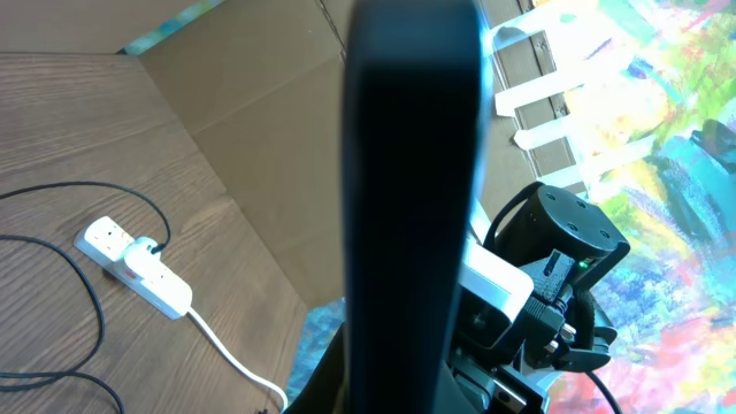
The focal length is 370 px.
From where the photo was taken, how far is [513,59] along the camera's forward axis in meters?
0.86

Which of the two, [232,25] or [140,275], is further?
[232,25]

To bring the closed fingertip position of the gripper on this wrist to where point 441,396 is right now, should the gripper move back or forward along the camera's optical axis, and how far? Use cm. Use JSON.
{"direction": "back", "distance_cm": 3.5}

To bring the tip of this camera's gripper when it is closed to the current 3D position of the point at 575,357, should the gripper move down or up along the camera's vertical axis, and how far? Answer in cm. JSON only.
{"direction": "down", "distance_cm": 7.3}

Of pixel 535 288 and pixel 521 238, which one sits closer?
pixel 535 288

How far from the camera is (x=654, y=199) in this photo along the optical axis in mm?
986

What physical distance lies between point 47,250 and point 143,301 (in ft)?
0.51

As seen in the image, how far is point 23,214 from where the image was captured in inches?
19.27

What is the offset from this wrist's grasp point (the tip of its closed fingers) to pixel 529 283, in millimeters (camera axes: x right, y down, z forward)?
(69, -1, 63)

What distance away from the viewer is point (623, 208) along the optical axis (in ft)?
3.27

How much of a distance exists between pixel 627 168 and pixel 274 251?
0.96 metres

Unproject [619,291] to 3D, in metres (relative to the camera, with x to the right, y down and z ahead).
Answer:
(0.744, 0.249, 1.101)

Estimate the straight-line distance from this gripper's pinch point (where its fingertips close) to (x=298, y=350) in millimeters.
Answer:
946

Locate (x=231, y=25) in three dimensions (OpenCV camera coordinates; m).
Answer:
(-0.312, -0.413, 0.841)

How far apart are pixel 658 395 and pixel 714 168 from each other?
80.0cm

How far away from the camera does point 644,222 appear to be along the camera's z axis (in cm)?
101.3

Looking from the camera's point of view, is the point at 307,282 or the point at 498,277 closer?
the point at 498,277

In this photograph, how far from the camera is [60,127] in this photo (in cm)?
59.8

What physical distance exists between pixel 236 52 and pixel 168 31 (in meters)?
0.16

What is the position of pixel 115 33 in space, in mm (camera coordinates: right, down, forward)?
(-496, -340, 722)

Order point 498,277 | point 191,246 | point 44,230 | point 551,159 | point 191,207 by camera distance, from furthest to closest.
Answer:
point 551,159 > point 191,207 > point 191,246 > point 44,230 > point 498,277

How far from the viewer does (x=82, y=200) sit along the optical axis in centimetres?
57.7

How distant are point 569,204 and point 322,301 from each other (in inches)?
37.82

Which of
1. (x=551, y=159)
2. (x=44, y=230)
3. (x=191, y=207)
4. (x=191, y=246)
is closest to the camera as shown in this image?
(x=44, y=230)

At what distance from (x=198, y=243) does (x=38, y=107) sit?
13.71 inches

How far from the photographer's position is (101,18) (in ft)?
2.10

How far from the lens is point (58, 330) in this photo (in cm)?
46.8
